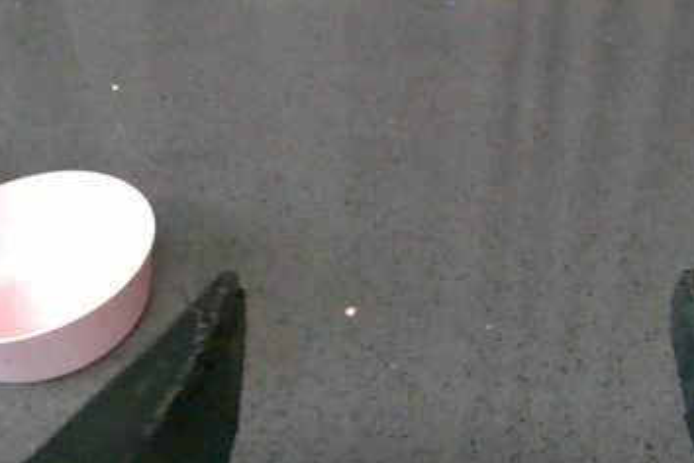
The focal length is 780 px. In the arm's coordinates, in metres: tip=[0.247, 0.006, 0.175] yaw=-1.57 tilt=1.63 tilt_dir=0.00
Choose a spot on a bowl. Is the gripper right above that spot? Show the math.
Bowl: pixel (26, 273)
Going straight down, the gripper lands: below the picture
Gap right in the picture ≈ -0.215 m
Gap up in the picture ≈ 0.261 m
Picture right, in the arm's axes = (cos(yaw), sin(yaw)) = (cos(-1.57), sin(-1.57)) = (0.001, -1.000)
Picture up, in the arm's axes = (-sin(yaw), cos(yaw)) = (1.000, 0.001)
Move = gap right × picture right + gap up × picture up = -0.215 × (0.001, -1.000) + 0.261 × (1.000, 0.001) = (0.261, 0.215) m
Target = tip + move = (0.247, 0.006) + (0.261, 0.215) = (0.508, 0.221) m
Length of the move = √(0.261² + 0.215²) = 0.338 m
Lined up (within 0.02 m)? 0.338 ≥ 0.02, so no
